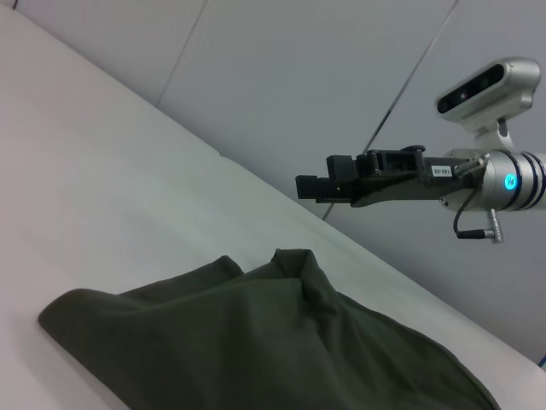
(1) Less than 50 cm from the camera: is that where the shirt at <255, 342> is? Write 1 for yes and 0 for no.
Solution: 1
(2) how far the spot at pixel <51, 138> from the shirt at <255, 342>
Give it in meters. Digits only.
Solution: 0.379
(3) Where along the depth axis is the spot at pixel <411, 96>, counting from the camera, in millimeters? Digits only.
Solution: 821
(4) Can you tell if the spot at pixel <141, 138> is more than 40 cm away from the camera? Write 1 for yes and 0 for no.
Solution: 1
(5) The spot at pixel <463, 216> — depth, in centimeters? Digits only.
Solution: 80.3
